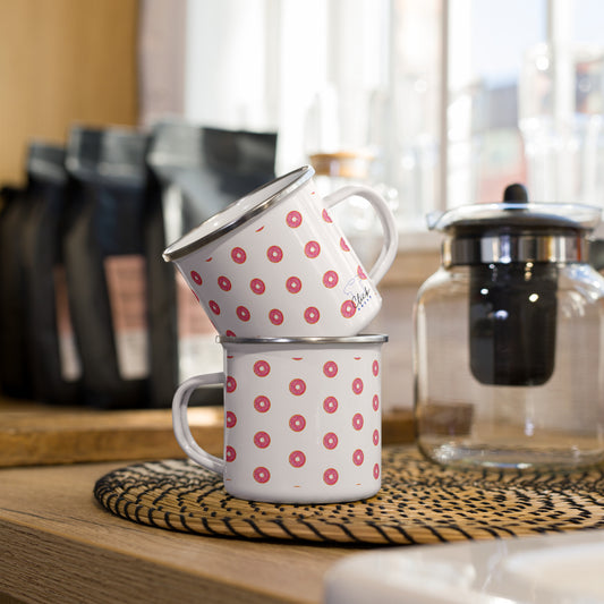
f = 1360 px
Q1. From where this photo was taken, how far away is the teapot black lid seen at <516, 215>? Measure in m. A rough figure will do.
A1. I'd estimate 0.75 m.

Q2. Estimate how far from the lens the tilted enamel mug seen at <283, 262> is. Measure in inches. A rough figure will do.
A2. Maybe 26 in.

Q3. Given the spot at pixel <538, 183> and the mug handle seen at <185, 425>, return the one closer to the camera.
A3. The mug handle seen at <185, 425> is nearer.

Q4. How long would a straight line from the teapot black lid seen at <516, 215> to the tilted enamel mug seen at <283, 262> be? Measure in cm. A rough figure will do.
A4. Straight line: 16 cm.

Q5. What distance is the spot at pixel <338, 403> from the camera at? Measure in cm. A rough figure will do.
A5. 67 cm from the camera.

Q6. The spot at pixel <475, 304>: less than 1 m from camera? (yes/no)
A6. Yes.

